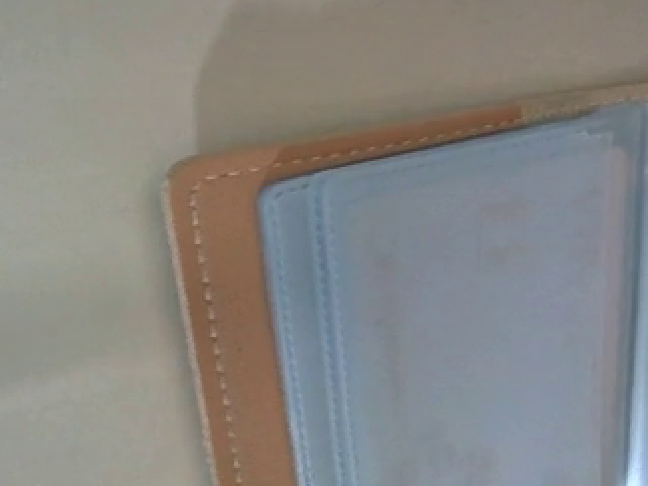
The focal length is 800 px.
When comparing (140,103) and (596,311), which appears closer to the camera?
(140,103)

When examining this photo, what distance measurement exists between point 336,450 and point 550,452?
4.2cm

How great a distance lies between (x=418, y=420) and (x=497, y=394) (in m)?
0.01

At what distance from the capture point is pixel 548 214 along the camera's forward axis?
13.1 cm

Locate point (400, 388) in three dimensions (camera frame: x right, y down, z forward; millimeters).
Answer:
(13, 24, 133)

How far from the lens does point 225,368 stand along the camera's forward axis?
0.420 ft

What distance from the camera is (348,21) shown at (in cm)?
12.0

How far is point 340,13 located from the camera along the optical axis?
4.68 inches

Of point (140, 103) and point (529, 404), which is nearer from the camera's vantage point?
point (140, 103)

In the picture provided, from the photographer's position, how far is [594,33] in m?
0.14

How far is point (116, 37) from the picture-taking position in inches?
4.31

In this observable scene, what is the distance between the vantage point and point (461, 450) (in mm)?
139

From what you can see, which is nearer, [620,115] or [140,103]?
[140,103]

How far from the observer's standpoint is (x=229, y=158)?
0.12 meters

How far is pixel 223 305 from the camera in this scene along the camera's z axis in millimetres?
125

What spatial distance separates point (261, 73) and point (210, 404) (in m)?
0.05

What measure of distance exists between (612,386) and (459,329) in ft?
0.13

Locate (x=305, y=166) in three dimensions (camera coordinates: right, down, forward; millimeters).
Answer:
(-2, -12, 122)

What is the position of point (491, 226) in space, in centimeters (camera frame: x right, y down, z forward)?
(2.8, -0.3, 12.8)

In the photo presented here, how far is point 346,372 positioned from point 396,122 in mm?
41
